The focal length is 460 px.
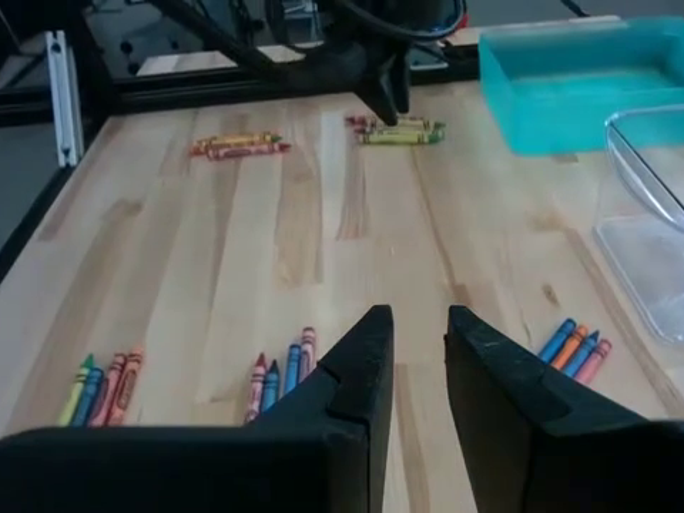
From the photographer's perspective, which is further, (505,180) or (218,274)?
(505,180)

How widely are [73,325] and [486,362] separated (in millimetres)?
379

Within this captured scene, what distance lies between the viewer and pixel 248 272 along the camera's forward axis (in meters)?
0.395

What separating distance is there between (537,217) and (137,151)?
445 mm

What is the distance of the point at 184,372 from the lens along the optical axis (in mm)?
332

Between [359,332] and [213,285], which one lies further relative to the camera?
[213,285]

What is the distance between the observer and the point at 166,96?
616mm

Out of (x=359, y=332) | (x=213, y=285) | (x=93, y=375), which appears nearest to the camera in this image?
(x=359, y=332)

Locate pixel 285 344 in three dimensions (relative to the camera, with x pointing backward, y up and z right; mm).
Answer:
(-339, -63, -39)

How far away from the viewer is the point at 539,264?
363 millimetres

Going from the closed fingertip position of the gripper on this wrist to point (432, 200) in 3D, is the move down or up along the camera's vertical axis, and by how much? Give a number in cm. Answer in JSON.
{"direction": "up", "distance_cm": 7.2}

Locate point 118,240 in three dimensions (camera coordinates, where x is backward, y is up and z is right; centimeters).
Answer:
(-44.4, 1.5, -20.3)

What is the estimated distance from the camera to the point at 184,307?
1.232ft

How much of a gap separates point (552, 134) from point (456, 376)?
428 millimetres

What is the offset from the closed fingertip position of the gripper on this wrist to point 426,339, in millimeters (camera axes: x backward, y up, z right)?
(-218, -41, 40)

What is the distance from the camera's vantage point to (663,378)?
281 mm

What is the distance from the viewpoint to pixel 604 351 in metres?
0.294

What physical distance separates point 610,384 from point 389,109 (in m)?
0.290

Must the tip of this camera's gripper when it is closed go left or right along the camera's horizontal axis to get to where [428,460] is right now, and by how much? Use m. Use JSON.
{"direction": "right", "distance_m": 0.030}

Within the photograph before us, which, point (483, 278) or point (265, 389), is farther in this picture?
point (483, 278)

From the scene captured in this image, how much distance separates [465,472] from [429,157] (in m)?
0.323

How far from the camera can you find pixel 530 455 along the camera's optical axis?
61mm

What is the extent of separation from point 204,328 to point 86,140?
35.2 cm

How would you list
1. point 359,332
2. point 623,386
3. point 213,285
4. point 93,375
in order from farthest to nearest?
point 213,285 → point 93,375 → point 623,386 → point 359,332

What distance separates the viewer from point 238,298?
1.230 ft

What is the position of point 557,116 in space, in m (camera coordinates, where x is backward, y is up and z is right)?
(-0.433, 0.137, 0.210)

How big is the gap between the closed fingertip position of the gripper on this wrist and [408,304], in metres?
0.246
